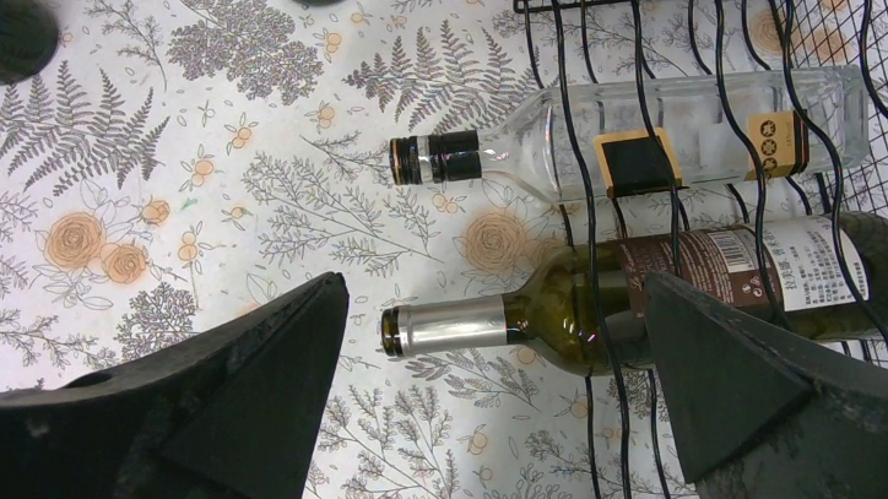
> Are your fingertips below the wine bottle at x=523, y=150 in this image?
Yes
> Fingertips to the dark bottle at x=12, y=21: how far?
Approximately 420 mm
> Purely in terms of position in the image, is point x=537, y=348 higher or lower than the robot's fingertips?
Lower
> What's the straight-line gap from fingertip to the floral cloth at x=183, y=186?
Approximately 315 mm
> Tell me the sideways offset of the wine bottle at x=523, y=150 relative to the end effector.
15 mm right
